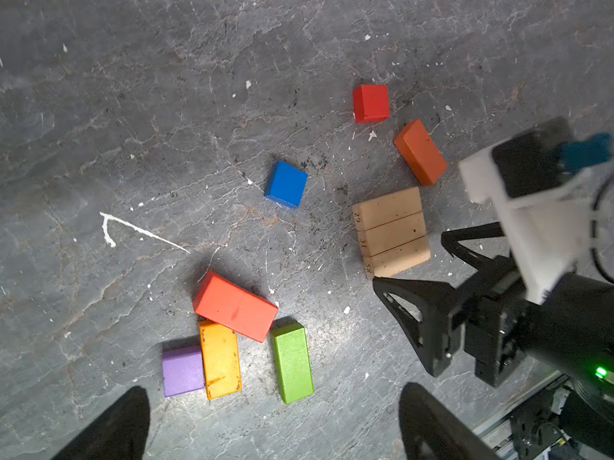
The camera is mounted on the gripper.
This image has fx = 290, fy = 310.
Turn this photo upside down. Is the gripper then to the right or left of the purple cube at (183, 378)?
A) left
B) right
A) left
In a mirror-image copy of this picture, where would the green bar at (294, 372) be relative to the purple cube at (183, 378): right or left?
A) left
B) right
A) left
